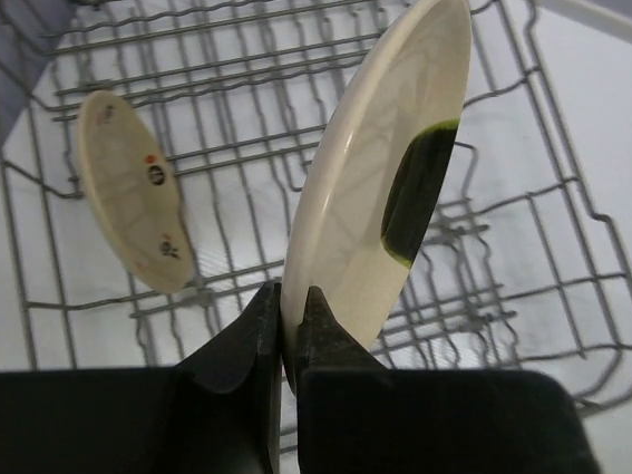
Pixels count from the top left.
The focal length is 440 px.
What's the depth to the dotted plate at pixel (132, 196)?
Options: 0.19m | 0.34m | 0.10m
0.34m
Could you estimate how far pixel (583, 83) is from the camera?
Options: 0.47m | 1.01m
0.47m
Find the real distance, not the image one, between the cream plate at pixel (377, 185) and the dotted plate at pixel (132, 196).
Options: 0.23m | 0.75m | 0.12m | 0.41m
0.23m
